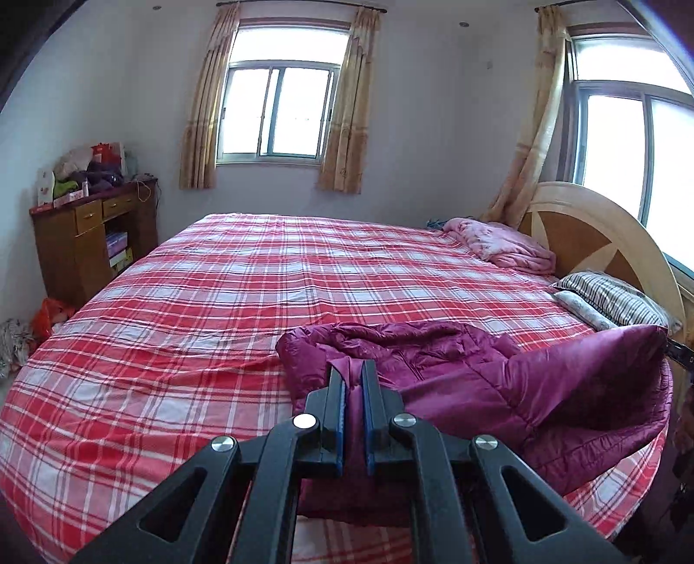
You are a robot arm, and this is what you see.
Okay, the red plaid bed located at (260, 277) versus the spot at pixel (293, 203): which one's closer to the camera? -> The red plaid bed located at (260, 277).
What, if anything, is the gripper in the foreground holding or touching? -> The gripper is holding part of a purple padded garment.
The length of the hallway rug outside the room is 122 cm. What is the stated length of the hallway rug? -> 122 cm
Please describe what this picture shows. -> The picture shows a bedroom in which robotic grippers are handling a purple garment on a large bed with a red and white plaid cover, with a wooden desk and curtained windows in the background.
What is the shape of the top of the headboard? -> The top of the headboard is curved in an arch.
